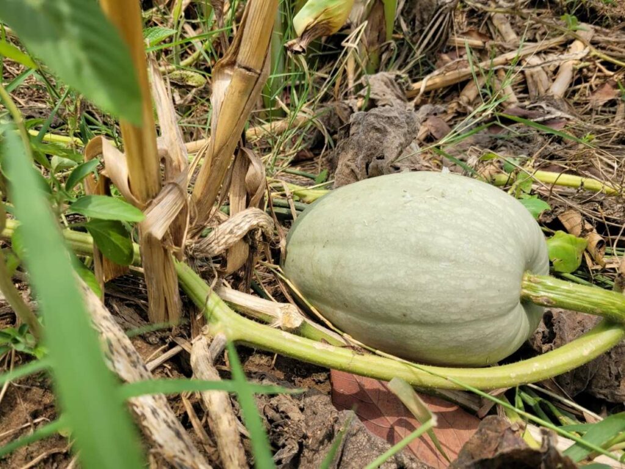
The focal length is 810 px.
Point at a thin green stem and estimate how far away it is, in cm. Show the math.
Position in the image: (560, 181)
Endpoints: (492, 176), (621, 189)
Apparent size = sqrt((621 - 492)**2 + (189 - 176)**2) = 130 px
True size ~ 15.9 cm
Distance from the camera = focal length * true size / apparent size = 810 * 15.9 / 130 = 99.1 cm
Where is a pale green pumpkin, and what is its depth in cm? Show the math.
Position in the image: (422, 267)
Endpoints: (289, 240), (547, 272)
Apparent size = sqrt((547 - 289)**2 + (272 - 240)**2) = 260 px
True size ~ 24.0 cm
Distance from the camera = focal length * true size / apparent size = 810 * 24.0 / 260 = 74.8 cm
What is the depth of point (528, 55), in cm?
134.3
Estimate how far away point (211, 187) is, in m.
0.73
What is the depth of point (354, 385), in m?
0.76
